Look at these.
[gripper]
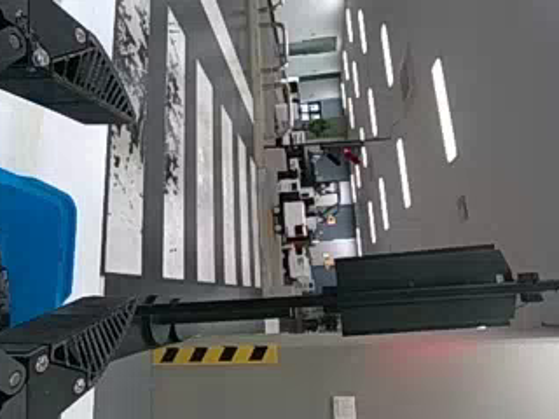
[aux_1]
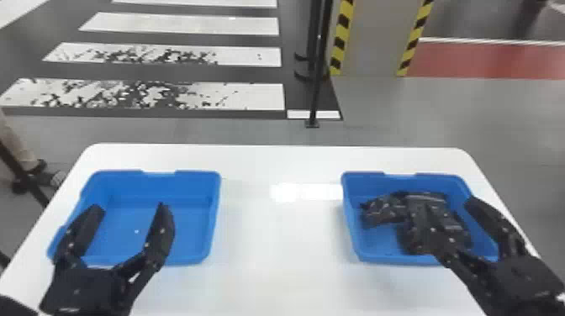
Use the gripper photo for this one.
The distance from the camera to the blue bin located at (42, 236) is 0.42 meters.
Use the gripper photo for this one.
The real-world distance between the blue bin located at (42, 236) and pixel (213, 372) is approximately 2.09 meters.
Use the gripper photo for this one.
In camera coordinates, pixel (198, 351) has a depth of 2.31 meters.
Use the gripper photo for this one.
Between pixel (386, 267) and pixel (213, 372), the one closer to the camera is pixel (386, 267).
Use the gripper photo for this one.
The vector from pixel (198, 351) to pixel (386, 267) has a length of 1.32 meters.
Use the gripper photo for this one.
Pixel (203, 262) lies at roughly 3.51 meters from the camera.
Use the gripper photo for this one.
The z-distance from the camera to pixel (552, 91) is 2.58 meters.
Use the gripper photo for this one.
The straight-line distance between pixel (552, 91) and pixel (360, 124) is 6.35 meters.
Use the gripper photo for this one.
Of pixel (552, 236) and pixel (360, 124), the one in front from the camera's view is pixel (552, 236).
